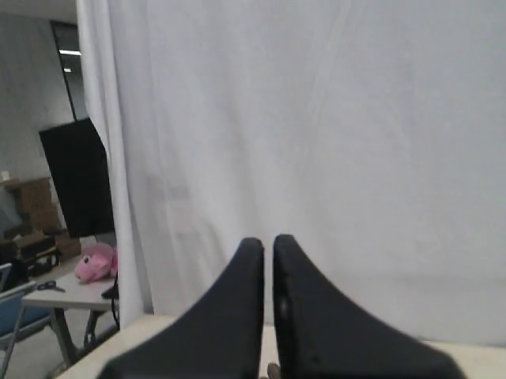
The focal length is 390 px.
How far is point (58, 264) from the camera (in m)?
3.692
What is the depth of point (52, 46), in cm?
439.0
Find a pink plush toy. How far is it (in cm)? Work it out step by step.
Location: (97, 264)
Opposite edges: (91, 246), (100, 279)
Span in the image = sqrt((100 - 91)^2 + (279 - 246)^2) = 34 px
Real span: about 11.6 cm
Distance = focal length * real span / span in the image = 390 * 11.6 / 34 = 133.1 cm
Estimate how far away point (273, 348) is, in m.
0.773
